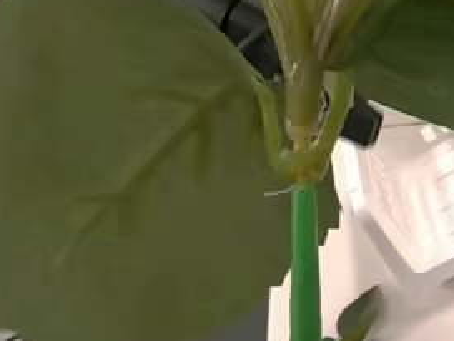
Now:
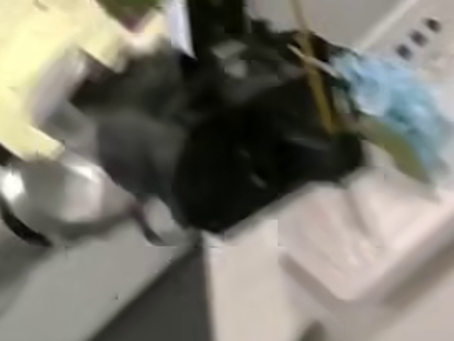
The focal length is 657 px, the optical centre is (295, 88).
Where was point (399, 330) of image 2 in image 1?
out of view
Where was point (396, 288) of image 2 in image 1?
out of view
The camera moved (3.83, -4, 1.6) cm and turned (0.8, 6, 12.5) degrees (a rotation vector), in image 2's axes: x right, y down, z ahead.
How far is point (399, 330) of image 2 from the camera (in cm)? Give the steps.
Same point in image 1: out of view, so can't triangulate
Estimated depth ≈ 61.5 cm
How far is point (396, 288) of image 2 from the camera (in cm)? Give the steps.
Same point in image 1: out of view, so can't triangulate
Estimated depth ≈ 65.6 cm
